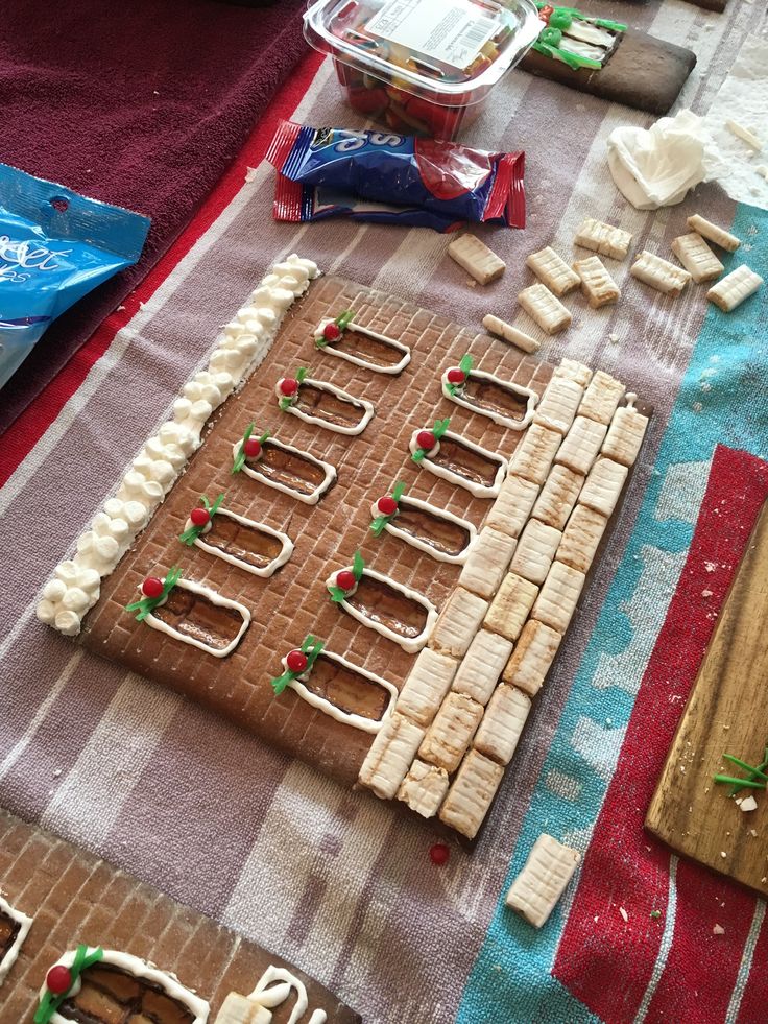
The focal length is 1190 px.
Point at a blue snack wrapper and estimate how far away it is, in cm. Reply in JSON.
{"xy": [392, 180], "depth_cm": 57.9}
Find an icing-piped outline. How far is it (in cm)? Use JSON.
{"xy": [138, 973], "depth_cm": 40.4}
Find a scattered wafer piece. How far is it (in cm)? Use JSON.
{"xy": [543, 879], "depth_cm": 43.6}
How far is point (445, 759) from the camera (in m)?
0.443
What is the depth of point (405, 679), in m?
0.457
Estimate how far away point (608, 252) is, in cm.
58.1
